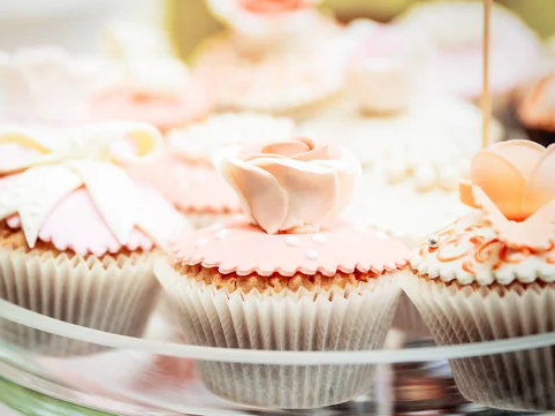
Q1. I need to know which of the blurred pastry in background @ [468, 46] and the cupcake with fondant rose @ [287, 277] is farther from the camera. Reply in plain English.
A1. The blurred pastry in background.

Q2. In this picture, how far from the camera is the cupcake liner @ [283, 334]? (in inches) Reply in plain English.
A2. The camera is 15.4 inches from the cupcake liner @ [283, 334].

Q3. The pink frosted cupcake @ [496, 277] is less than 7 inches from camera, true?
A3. No.

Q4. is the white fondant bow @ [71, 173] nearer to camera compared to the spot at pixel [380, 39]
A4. Yes.

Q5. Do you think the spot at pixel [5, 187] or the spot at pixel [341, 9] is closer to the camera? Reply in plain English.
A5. I'd say the spot at pixel [5, 187].

